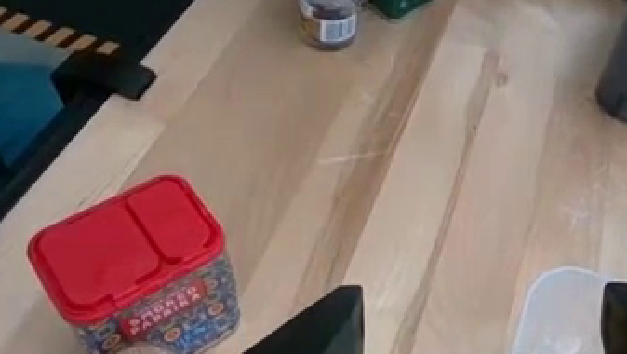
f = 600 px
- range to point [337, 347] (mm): 88
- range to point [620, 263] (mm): 340
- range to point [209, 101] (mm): 418
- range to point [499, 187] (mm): 375
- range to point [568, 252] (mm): 345
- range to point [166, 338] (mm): 280
